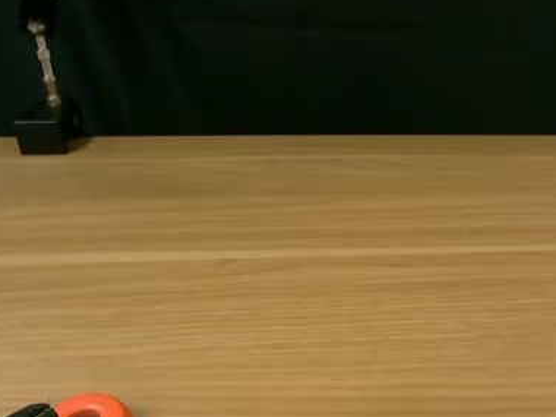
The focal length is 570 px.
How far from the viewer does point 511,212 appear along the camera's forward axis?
46.3cm

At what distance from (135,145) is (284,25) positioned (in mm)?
226

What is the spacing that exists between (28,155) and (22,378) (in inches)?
12.69

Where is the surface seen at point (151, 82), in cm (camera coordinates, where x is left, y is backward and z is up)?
(15.2, -71.1, 15.2)

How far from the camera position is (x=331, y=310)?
1.178ft

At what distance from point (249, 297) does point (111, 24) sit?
44.3cm

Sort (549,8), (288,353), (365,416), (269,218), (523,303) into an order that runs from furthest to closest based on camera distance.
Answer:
(549,8), (269,218), (523,303), (288,353), (365,416)

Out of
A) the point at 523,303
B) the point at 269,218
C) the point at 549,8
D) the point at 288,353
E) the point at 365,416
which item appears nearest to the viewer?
the point at 365,416

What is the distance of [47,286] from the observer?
0.393 m

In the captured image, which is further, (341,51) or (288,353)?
(341,51)

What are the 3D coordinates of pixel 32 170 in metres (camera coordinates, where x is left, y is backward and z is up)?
(0.228, -0.555, 0.035)

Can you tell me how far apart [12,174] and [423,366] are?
41.8cm

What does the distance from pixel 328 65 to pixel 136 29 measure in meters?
0.227

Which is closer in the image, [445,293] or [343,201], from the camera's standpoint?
[445,293]

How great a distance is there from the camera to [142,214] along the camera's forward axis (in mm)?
475

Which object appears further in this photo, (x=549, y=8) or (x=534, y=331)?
(x=549, y=8)

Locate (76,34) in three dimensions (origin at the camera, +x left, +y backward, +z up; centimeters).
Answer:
(23.1, -68.7, 20.2)

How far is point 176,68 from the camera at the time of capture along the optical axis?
0.703 metres

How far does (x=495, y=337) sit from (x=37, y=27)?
51.0cm

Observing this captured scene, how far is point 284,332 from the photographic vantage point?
0.344 metres

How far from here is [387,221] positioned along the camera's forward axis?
1.495ft

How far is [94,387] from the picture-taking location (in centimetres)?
31.1

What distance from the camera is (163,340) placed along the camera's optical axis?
341mm
